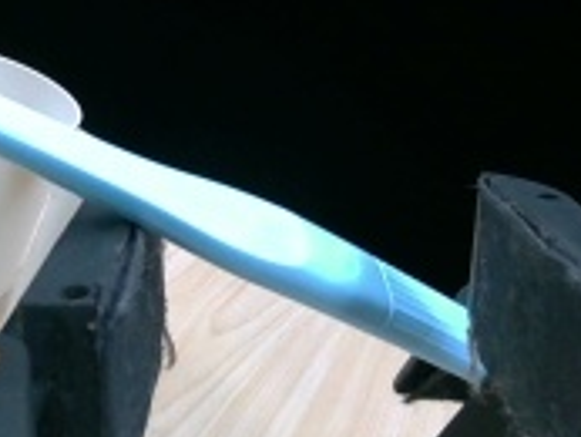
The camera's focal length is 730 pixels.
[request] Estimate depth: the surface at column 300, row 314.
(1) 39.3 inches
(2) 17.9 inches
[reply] 2
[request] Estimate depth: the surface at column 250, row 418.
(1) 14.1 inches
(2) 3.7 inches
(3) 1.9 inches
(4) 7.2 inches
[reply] 1
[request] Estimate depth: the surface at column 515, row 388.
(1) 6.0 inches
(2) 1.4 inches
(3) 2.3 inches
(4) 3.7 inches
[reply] 4
